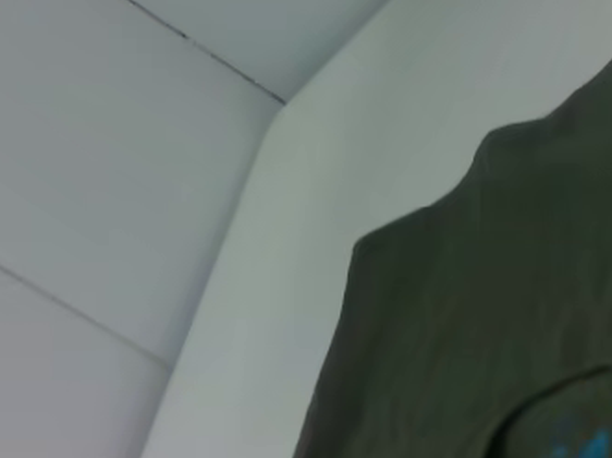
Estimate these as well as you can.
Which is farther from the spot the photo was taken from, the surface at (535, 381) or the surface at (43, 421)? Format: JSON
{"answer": "surface at (43, 421)"}
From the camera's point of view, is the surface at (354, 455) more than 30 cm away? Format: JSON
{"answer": true}
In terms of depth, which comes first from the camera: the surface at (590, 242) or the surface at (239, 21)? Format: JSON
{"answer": "surface at (590, 242)"}
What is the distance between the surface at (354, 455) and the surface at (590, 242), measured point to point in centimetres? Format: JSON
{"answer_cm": 19.1}
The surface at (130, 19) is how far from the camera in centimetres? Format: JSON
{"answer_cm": 129.3}
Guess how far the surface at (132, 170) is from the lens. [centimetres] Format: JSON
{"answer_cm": 120.6}
